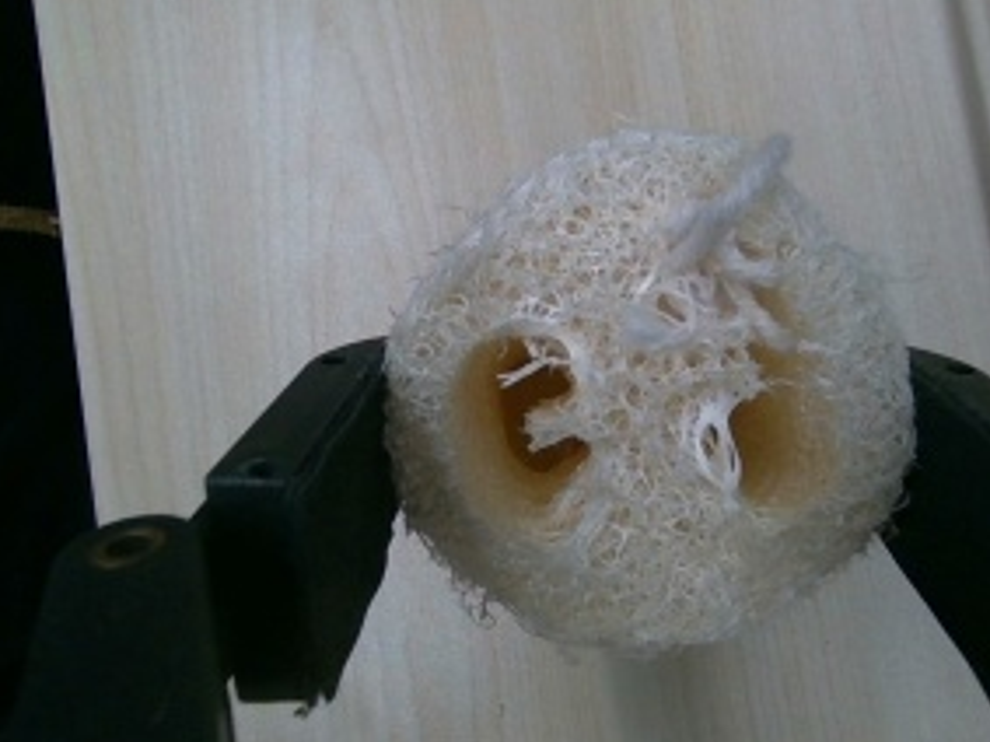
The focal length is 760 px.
<question>Measure the width of the loofah sponge from the image. A rough figure will do.</question>
<answer>53 mm.</answer>
